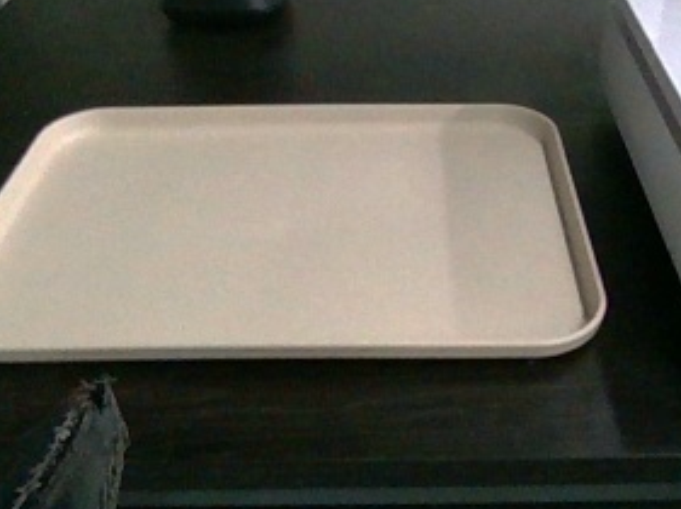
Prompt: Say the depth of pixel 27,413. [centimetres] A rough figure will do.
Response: around 41 cm

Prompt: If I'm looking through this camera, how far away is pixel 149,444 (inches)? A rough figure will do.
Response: around 16 in

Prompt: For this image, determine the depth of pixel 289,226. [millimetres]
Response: around 503 mm

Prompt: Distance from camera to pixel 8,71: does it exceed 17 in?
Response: yes

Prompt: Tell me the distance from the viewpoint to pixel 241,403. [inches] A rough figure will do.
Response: around 16 in

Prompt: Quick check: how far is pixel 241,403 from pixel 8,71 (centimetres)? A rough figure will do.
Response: around 38 cm

